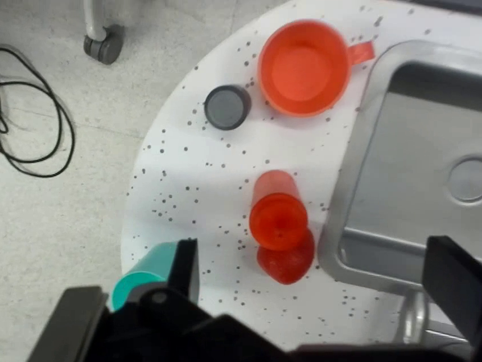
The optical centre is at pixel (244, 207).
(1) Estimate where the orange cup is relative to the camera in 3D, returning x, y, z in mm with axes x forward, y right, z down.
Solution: 296, 46, -97
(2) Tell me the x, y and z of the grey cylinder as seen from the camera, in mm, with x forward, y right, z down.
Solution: 260, -8, -61
